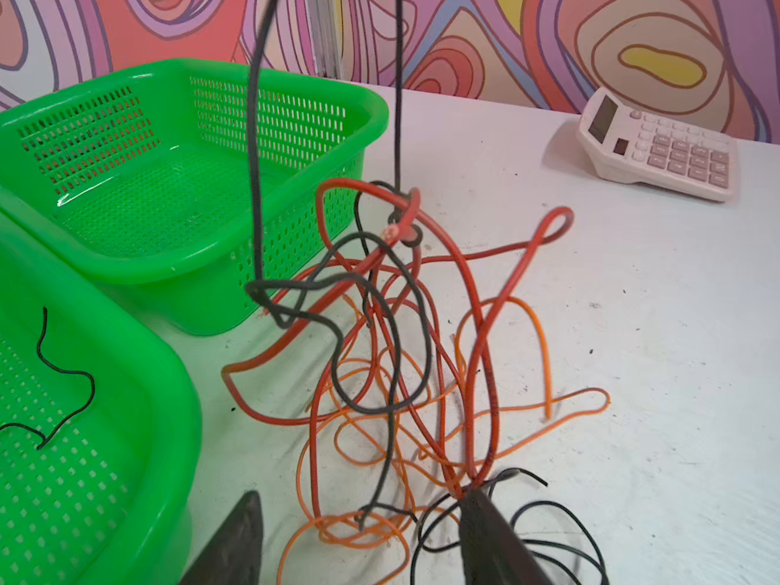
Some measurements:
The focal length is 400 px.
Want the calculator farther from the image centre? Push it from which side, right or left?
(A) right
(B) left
B
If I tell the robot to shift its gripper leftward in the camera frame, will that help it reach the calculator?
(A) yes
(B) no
B
